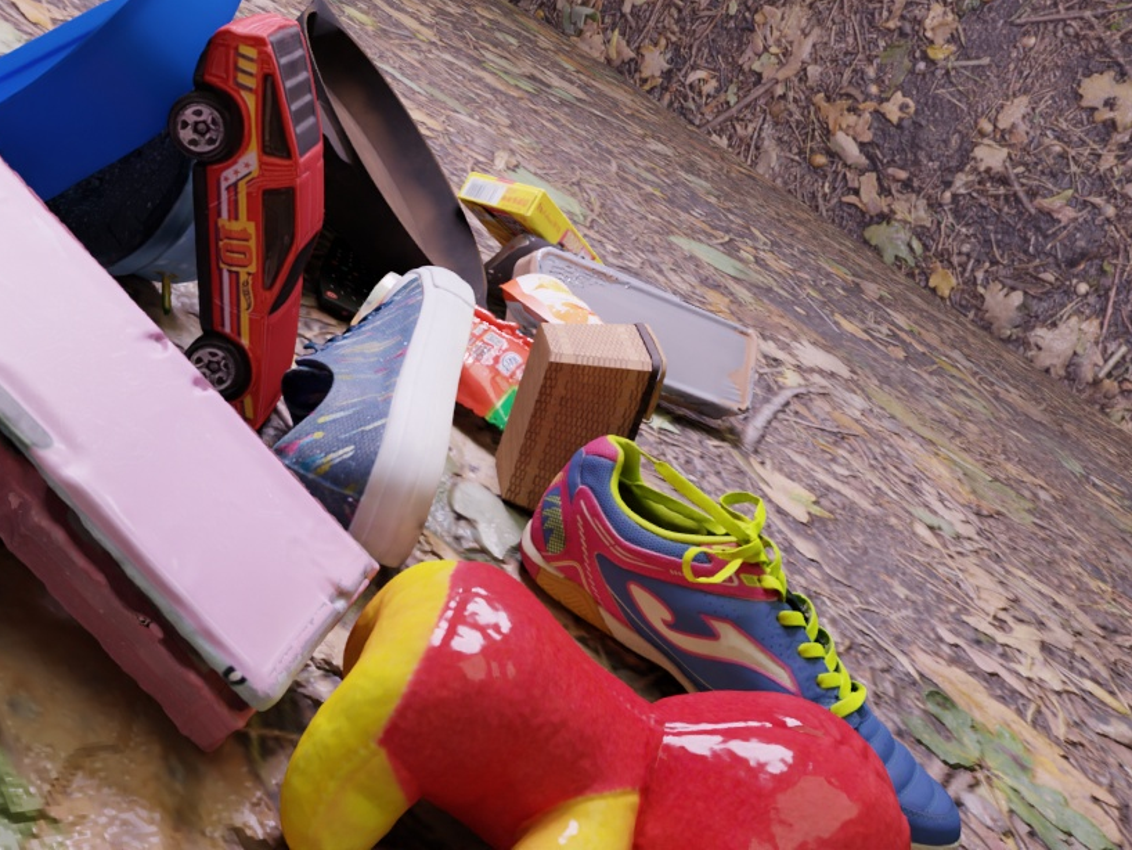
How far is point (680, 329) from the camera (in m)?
0.919
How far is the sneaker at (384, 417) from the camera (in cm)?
62.5
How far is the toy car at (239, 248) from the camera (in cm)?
58.1
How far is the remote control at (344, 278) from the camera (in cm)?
83.8
